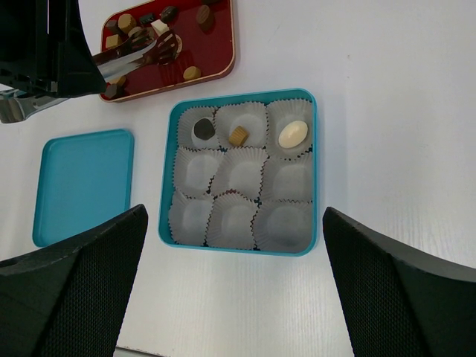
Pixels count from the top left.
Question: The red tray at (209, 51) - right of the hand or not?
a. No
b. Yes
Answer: a. No

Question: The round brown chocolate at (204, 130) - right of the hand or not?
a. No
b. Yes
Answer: a. No

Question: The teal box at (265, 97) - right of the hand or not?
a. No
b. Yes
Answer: b. Yes

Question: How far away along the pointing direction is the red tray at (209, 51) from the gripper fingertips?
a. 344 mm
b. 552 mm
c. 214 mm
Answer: a. 344 mm

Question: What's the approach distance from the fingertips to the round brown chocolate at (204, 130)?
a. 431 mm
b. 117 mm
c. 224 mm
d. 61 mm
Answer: c. 224 mm

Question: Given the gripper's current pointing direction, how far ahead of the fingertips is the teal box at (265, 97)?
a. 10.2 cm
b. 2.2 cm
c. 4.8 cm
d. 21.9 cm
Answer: d. 21.9 cm

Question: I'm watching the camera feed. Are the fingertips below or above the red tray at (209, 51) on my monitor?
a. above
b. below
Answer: b. below

